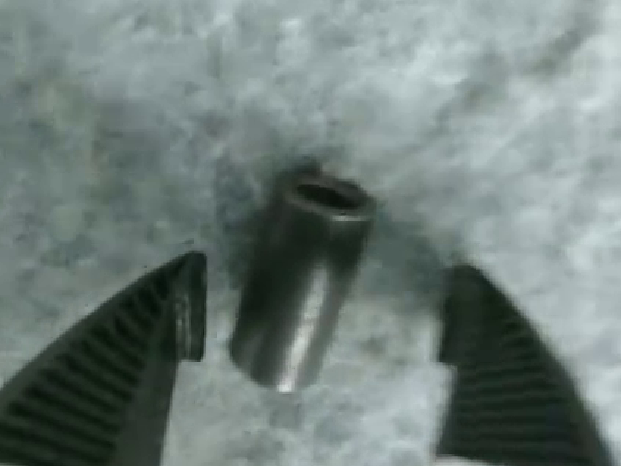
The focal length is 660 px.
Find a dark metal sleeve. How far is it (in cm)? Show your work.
Pixel: (304, 266)
Endpoints: (265, 386), (332, 177)
Size in the image = sqrt((332 - 265)**2 + (386 - 177)**2) = 219 px
Actual size ~ 3.8 cm
Distance = focal length * actual size / size in the image = 660 * 3.8 / 219 = 11.5 cm
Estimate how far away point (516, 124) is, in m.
0.11
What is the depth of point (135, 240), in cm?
12.6
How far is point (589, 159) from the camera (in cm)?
11.1
